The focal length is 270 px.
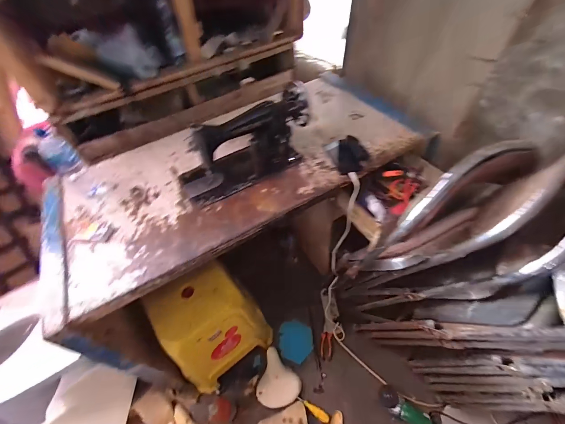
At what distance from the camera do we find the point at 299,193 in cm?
77.9

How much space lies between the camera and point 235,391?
1.047m

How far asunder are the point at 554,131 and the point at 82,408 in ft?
5.477

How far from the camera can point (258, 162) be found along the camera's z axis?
847 mm

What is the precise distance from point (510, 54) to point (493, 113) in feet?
0.506

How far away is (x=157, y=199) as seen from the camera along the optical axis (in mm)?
809

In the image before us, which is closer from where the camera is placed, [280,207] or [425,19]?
[280,207]

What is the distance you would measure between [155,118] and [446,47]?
3.573 feet

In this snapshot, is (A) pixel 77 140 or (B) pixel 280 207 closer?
(B) pixel 280 207

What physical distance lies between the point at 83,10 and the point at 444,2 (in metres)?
1.150

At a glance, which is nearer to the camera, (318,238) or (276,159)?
(276,159)

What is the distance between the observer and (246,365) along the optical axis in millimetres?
1089

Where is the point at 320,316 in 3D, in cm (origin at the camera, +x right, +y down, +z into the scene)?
(17.6, 47.8, 123.6)

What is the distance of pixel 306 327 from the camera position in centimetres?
119.2

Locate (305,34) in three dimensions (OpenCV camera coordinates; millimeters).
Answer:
(162, -1242, 1883)

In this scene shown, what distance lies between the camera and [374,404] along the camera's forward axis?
1057 mm

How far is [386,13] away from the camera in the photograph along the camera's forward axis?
102.5cm

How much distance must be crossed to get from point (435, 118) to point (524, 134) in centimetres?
31.4

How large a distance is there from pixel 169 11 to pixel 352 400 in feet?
5.090

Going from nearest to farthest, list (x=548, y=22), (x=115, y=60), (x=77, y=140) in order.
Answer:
1. (x=548, y=22)
2. (x=115, y=60)
3. (x=77, y=140)

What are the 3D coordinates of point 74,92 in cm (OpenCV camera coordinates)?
(-68.9, -39.5, 89.4)

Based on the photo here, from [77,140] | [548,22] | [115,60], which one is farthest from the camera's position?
[77,140]

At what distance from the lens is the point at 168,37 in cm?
94.5
